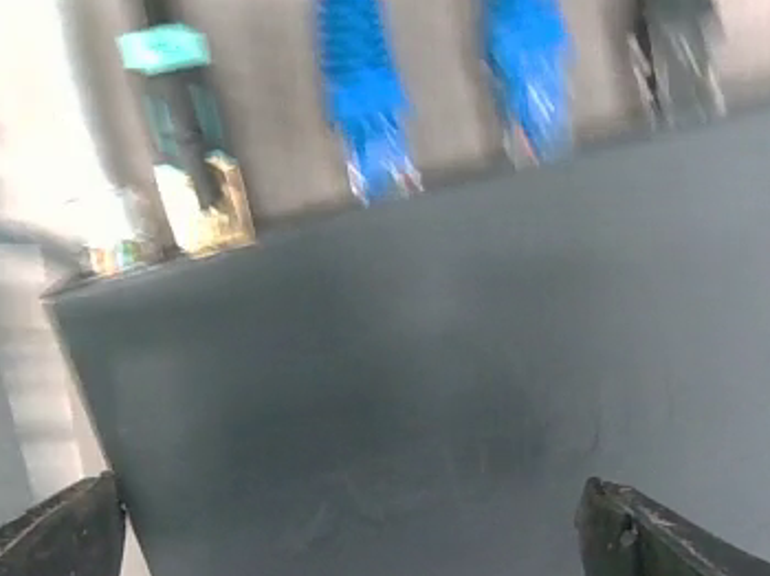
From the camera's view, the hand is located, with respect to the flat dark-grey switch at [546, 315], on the left.
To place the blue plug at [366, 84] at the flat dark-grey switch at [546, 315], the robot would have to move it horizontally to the right in the image.
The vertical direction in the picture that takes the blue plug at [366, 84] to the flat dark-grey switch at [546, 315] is down.
